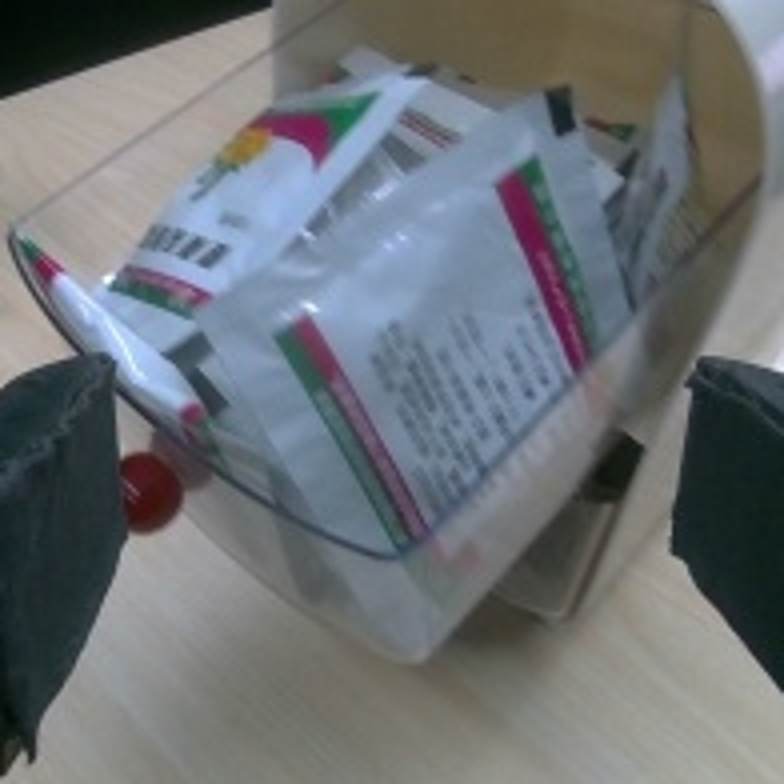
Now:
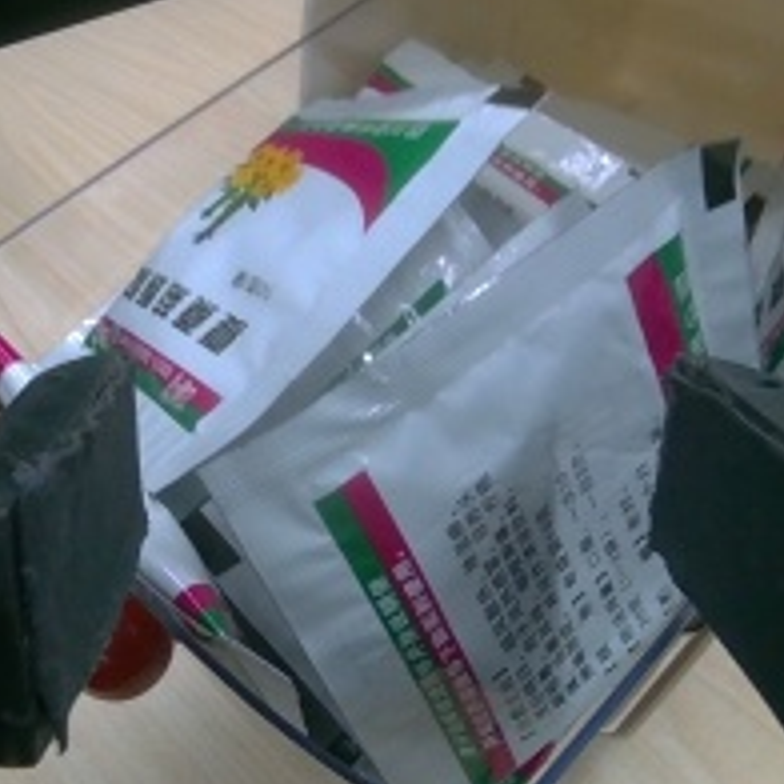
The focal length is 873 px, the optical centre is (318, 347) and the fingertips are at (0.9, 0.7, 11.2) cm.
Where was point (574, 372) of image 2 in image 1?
[460, 251]
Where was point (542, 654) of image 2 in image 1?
[450, 461]
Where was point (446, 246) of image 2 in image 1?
[376, 183]
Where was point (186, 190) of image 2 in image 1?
[182, 171]
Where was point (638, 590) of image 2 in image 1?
[526, 421]
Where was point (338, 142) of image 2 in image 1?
[296, 117]
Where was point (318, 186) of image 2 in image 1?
[281, 149]
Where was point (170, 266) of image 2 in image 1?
[173, 218]
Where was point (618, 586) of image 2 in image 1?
[508, 417]
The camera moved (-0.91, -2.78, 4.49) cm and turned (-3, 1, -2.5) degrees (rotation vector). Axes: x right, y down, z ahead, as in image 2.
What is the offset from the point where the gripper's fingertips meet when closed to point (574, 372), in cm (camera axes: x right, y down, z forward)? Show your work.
Match in image 1: (460, 251)
Lens distortion: small
Without the rotation = (460, 251) rotated by (3, -1, 2.5) degrees = (450, 211)
Shift in y = 211 − 372 = -161 px
Pixels from centre = 211 − 347 = -136 px
Depth = (focal length × move down − pixels from centre × move ahead) ÷ shift = (873 × (-2.78) − (-136) × 4.49) ÷ (-161) = (-2426.94 − (-610.64)) ÷ (-161) = -1816.3 ÷ (-161) = 11.3 cm
Right of the camera = (x − centre x) × depth ÷ focal length = (574 − 318) × 11.3 ÷ 873 = 3.3 cm
Down from the camera = (y − centre y) × depth ÷ focal length = (372 − 347) × 11.3 ÷ 873 = 0.3 cm
Offset = (right, down, depth) − fingertips = (3.3, 0.3, 11.3) − (0.9, 0.7, 11.2) = (2.4, -0.4, 0.1) cm
If I closed now, would that point be between the fingertips? maybe
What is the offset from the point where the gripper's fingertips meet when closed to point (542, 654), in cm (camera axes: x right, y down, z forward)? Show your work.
Match in image 1: (450, 461)
Lens distortion: small
Without the rotation = (450, 461) rotated by (3, -1, 2.5) degrees = (430, 420)
Shift in y = 420 − 654 = -234 px
Pixels from centre = 420 − 347 = 73 px
Depth = (focal length × move down − pixels from centre × move ahead) ÷ shift = (873 × (-2.78) − 73 × 4.49) ÷ (-234) = (-2426.94 − 327.77) ÷ (-234) = -2754.71 ÷ (-234) = 11.8 cm
Right of the camera = (x − centre x) × depth ÷ focal length = (542 − 318) × 11.8 ÷ 873 = 3.0 cm
Down from the camera = (y − centre y) × depth ÷ focal length = (654 − 347) × 11.8 ÷ 873 = 4.1 cm
Offset = (right, down, depth) − fingertips = (3.0, 4.1, 11.8) − (0.9, 0.7, 11.2) = (2.1, 3.4, 0.6) cm
If I closed now, would that point be between the fingertips? no
